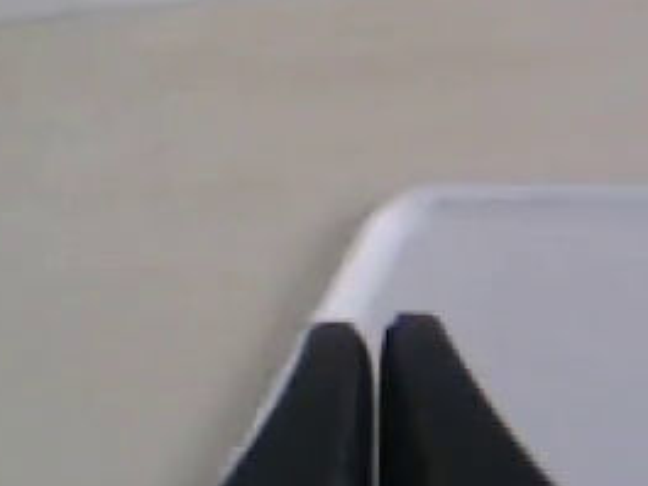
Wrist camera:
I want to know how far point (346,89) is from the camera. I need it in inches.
25.8 in
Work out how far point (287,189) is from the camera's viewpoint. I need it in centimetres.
60.5 cm
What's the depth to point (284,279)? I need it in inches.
21.7 in
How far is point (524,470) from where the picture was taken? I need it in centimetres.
9.1 cm
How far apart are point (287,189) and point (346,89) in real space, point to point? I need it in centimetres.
8.3 cm
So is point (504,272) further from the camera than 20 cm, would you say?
Yes
